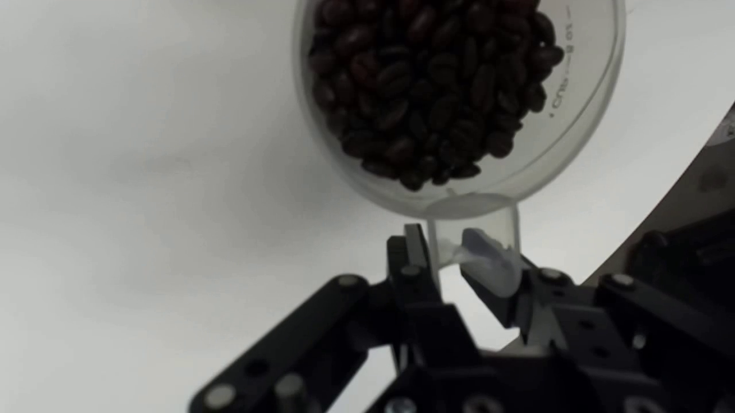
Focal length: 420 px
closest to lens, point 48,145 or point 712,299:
Point 48,145.
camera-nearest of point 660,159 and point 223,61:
Point 223,61.
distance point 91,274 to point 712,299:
1.812 m.
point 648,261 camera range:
1.669 m.
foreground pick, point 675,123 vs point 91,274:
Point 91,274.
